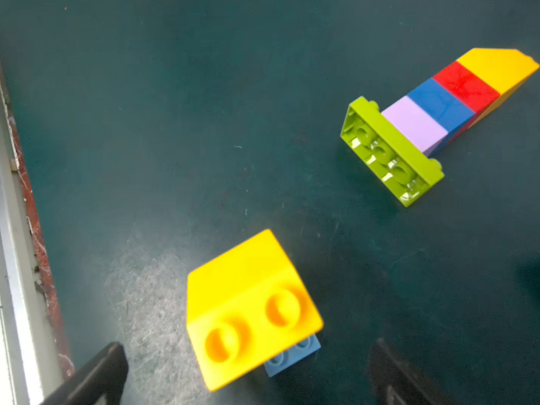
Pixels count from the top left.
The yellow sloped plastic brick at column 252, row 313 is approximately 4 cm in width.
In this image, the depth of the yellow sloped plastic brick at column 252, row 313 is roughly 8 cm.
